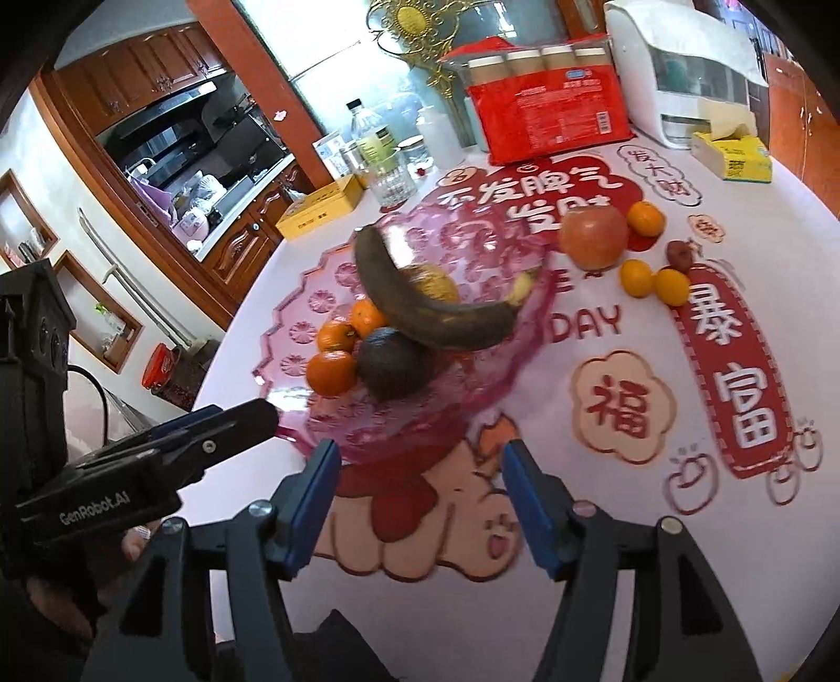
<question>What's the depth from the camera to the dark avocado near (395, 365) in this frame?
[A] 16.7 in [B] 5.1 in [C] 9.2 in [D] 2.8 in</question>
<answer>[C] 9.2 in</answer>
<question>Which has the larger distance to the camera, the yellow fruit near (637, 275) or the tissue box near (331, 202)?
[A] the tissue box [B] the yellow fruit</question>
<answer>[A] the tissue box</answer>
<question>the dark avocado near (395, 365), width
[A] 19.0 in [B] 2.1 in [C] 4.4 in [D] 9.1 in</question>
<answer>[B] 2.1 in</answer>
